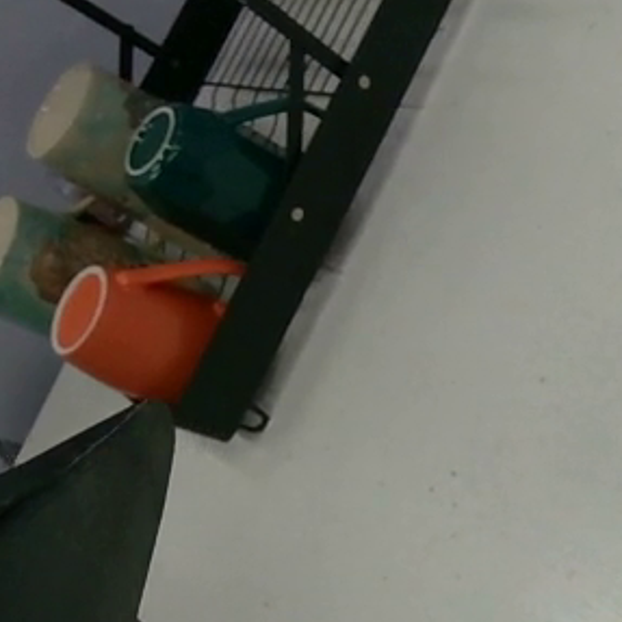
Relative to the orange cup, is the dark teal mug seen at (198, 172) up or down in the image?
up

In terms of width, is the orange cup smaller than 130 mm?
yes

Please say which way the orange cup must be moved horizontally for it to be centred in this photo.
right

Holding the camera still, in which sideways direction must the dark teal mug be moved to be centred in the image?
right

